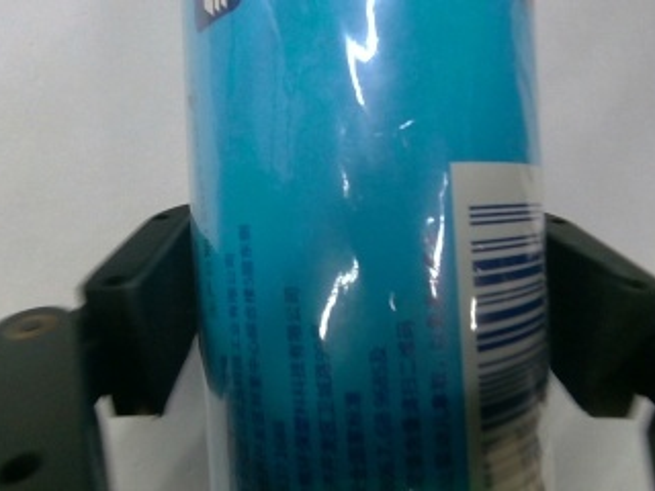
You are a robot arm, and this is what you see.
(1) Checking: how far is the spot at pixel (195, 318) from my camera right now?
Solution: 8.9 cm
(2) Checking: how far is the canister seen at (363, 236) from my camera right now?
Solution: 6.3 cm
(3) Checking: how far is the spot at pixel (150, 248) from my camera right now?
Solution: 7.9 cm
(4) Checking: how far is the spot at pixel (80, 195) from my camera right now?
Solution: 10.7 cm
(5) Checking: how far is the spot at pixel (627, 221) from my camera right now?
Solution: 11.1 cm
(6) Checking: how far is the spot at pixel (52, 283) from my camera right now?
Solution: 10.8 cm
